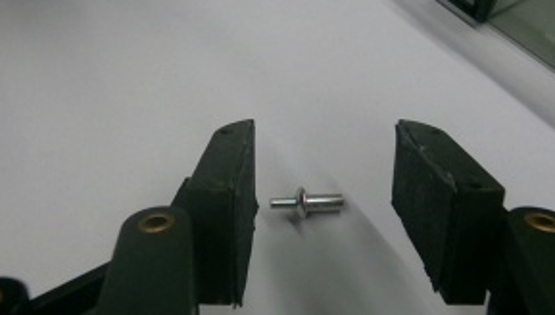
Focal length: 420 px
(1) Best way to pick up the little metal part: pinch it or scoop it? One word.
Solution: Pinch
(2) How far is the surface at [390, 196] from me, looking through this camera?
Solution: Approx. 4.9 inches.
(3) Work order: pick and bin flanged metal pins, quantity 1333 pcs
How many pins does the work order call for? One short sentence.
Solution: The work order calls for 1333 pcs.
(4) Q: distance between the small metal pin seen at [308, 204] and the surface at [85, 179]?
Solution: Approx. 2.8 inches.
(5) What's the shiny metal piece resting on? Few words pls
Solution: A pale, plain surface
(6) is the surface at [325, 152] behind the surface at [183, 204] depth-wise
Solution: Yes.
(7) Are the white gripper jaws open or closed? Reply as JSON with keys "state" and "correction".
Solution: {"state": "open", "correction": "the jaws are black, not white"}
